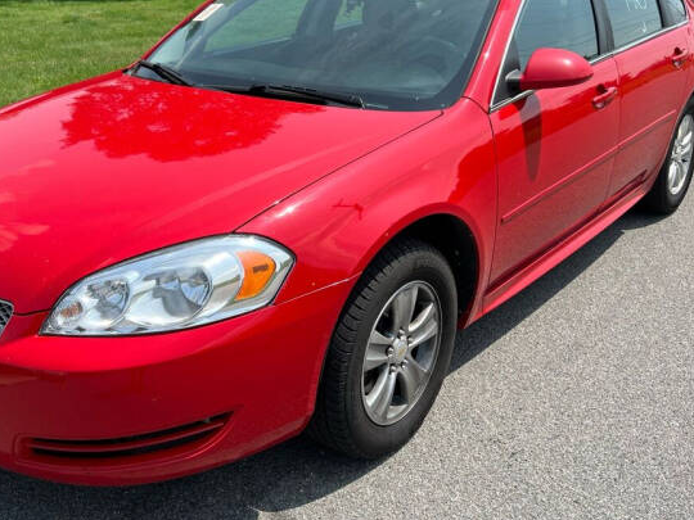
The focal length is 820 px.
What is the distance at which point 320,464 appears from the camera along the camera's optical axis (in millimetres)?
2834

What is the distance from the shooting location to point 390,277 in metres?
2.58

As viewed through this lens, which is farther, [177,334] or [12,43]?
[12,43]

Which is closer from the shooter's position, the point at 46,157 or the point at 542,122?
the point at 46,157

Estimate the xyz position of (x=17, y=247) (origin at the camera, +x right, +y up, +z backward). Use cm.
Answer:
(-92, 4, -225)

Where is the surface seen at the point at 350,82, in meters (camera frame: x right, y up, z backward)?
(0.01, 0.69, -3.16)

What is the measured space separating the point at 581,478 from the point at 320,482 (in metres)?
0.88

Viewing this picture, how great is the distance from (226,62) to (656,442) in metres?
2.28

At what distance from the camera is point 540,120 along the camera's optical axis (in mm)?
3295

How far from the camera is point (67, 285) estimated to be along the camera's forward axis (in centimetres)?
216

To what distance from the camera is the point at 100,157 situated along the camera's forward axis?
2.68m

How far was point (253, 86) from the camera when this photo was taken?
323 centimetres

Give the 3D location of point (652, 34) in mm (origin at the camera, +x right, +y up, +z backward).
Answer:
(1637, 1217, -4464)

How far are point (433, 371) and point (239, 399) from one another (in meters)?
0.96

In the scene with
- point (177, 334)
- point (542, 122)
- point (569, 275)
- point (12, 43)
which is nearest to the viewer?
point (177, 334)

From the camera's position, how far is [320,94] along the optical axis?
309 centimetres

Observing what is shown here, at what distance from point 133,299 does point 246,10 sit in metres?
2.15

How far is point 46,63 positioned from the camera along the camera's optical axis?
362 inches

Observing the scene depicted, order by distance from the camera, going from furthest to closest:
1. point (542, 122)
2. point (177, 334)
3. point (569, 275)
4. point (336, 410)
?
point (569, 275) > point (542, 122) > point (336, 410) > point (177, 334)

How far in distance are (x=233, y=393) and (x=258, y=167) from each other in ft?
2.34

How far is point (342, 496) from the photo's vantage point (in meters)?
2.68

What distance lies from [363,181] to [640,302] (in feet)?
7.24

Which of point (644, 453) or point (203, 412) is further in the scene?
point (644, 453)
